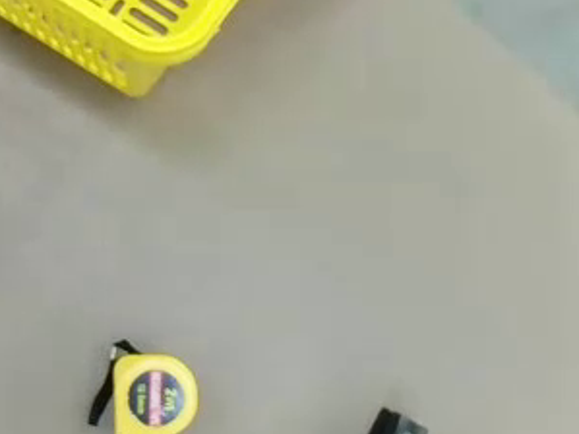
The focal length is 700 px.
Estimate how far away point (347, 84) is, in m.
0.55
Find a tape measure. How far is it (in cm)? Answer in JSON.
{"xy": [155, 394], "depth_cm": 47.3}
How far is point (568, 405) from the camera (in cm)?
56.9
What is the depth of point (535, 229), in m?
0.58
